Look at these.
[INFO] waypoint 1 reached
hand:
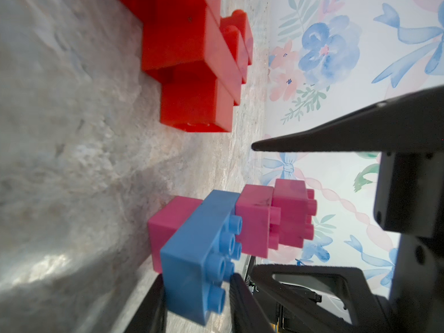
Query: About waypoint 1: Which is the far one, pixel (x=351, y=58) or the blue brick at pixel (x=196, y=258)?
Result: pixel (x=351, y=58)
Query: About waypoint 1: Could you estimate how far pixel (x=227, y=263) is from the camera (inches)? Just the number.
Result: 3.5
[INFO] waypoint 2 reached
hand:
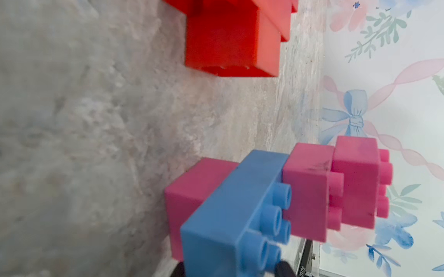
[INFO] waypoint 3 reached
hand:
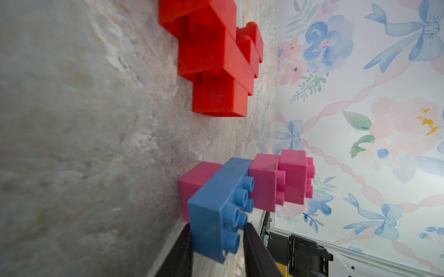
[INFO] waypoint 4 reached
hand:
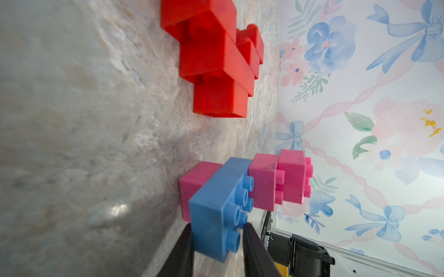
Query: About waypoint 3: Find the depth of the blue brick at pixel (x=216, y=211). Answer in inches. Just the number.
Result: 2.8
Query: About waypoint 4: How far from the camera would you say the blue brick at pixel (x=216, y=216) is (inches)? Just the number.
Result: 2.9
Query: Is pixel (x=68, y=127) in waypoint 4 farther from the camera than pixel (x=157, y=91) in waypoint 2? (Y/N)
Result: N
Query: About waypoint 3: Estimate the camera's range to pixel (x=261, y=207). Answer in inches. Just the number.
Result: 4.5
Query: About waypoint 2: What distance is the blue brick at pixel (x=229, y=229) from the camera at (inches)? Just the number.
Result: 3.0
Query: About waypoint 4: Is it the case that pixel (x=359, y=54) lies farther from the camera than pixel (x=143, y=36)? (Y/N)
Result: Y
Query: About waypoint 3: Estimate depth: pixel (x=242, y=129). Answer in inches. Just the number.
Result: 8.0
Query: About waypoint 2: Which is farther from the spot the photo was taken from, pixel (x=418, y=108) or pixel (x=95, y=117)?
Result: pixel (x=418, y=108)
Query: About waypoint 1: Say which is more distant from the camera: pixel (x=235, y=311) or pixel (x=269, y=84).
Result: pixel (x=269, y=84)
